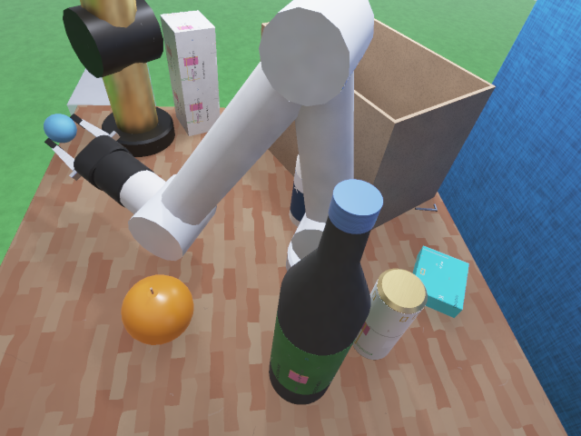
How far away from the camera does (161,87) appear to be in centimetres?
255.3

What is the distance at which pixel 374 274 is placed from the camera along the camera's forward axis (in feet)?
1.786

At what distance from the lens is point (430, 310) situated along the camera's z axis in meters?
0.514

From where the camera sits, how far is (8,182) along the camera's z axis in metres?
1.840

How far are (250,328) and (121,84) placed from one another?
0.434m

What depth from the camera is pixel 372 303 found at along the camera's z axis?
39.0cm

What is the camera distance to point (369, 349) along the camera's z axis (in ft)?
1.432

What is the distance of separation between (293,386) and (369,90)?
0.550m

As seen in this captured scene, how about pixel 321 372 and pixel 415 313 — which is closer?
pixel 321 372

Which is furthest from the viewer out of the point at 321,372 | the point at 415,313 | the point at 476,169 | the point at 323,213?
the point at 476,169

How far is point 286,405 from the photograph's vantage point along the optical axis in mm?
414

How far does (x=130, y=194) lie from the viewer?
46.3 centimetres

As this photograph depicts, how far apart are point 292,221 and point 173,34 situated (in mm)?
352

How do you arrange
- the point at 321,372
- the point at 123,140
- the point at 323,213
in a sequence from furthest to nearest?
the point at 123,140
the point at 323,213
the point at 321,372

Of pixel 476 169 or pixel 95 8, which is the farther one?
pixel 476 169

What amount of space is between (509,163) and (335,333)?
0.713 m

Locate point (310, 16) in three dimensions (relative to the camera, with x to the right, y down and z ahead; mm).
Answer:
(14, -146, 264)

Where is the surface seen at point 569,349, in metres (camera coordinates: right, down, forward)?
(0.507, 0.238, 0.660)

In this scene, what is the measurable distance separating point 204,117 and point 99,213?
0.881 feet

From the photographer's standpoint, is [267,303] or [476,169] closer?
[267,303]

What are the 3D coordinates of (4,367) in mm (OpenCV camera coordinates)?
(-324, 170, 413)

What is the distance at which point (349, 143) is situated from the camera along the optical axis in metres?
0.367

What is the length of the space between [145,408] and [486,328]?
1.463 ft
